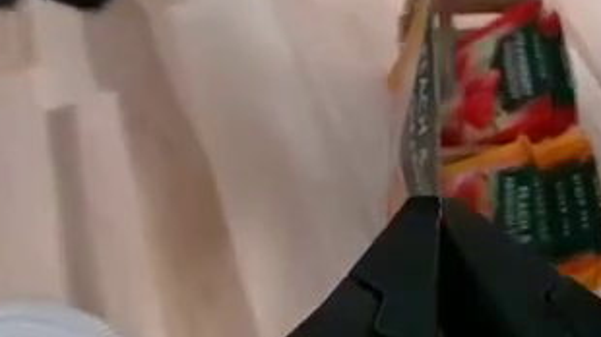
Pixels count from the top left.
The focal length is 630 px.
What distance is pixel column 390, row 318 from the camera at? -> 2.5 in
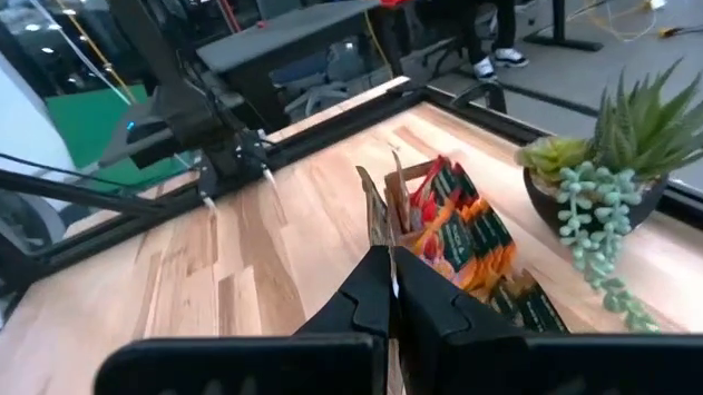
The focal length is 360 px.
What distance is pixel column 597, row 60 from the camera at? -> 96.4 in
